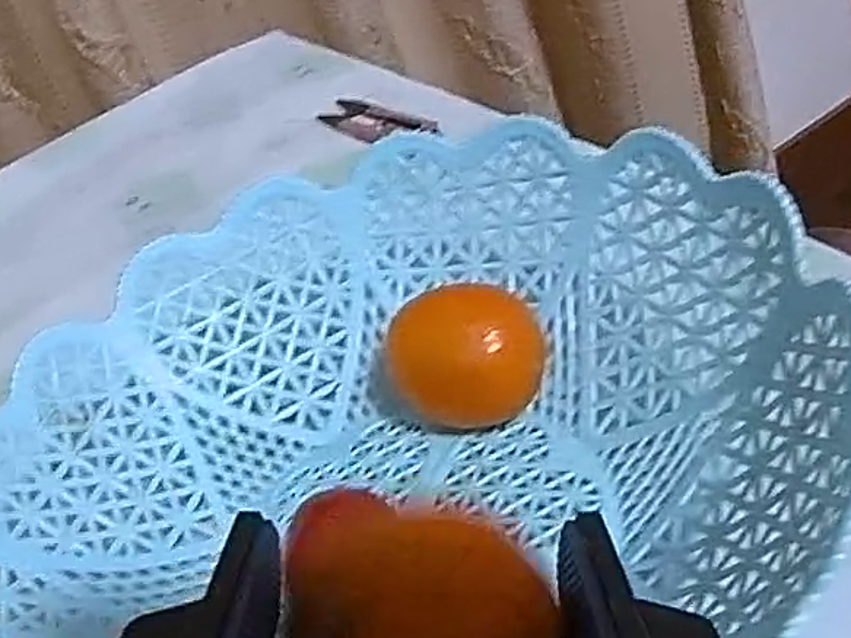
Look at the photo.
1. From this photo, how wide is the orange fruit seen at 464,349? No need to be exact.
Measured across, the orange fruit seen at 464,349 comes to 4 centimetres.
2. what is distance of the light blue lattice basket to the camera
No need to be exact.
The camera depth at the light blue lattice basket is 19 centimetres.
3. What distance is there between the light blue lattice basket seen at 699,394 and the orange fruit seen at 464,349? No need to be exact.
A straight line from the light blue lattice basket seen at 699,394 to the orange fruit seen at 464,349 would be 6 centimetres long.
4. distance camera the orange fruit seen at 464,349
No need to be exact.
Relative to the camera, the orange fruit seen at 464,349 sits at a depth of 22 centimetres.
